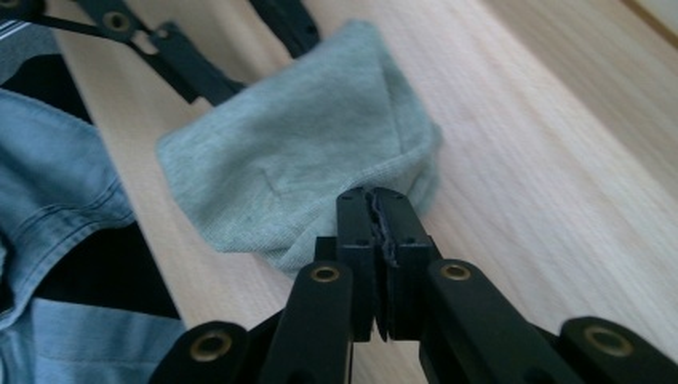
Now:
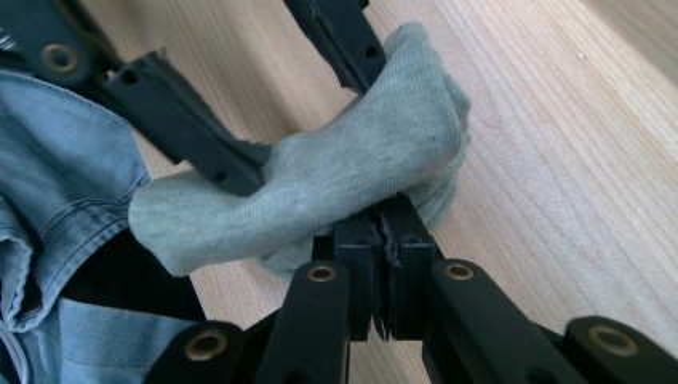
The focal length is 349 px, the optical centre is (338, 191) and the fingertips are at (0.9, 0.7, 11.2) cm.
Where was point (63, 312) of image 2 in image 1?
[36, 311]
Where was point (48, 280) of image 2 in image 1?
[21, 281]
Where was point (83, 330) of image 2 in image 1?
[58, 327]
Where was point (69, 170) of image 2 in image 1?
[39, 177]
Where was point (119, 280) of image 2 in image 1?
[92, 280]
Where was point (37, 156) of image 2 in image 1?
[6, 164]
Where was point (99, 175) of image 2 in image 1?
[70, 181]
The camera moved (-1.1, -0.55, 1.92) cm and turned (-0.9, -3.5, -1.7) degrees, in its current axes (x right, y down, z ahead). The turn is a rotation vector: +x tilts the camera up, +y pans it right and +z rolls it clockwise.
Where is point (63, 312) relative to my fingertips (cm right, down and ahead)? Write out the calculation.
In image 1: (36, 311)
Lens distortion: small
Without the rotation = (36, 311) rotated by (0.9, 3.5, 1.7) degrees = (70, 291)
Shift in y = 291 - 312 = -21 px
Pixels from centre = 291 - 191 = 100 px
Depth = (focal length · move down - pixels from centre · move ahead) / shift = (349 · (-0.55) - 100 · 1.92) / (-21) = (-191.95 - 192) / (-21) = -383.95 / (-21) = 18.3 cm
Right of the camera ≈ -14.6 cm
Down from the camera ≈ 6.4 cm
From the fingertips = (right, down, depth) - fingertips = (-14.6, 6.4, 18.3) - (0.9, 0.7, 11.2) = (-15.5, 5.7, 7.1) cm
Would the fingertips close on that exact spot? no
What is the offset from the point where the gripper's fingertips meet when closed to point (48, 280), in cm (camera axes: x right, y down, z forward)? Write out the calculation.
In image 1: (21, 281)
Lens distortion: small
Without the rotation = (21, 281) rotated by (0.9, 3.5, 1.7) degrees = (57, 262)
Shift in y = 262 - 280 = -18 px
Pixels from centre = 262 - 191 = 71 px
Depth = (focal length · move down - pixels from centre · move ahead) / shift = (349 · (-0.55) - 71 · 1.92) / (-18) = (-191.95 - 136.32) / (-18) = -328.27 / (-18) = 18.2 cm
Right of the camera ≈ -15.3 cm
Down from the camera ≈ 4.7 cm
From the fingertips = (right, down, depth) - fingertips = (-15.3, 4.7, 18.2) - (0.9, 0.7, 11.2) = (-16.2, 4.0, 7.0) cm
Would the fingertips close on that exact spot? no
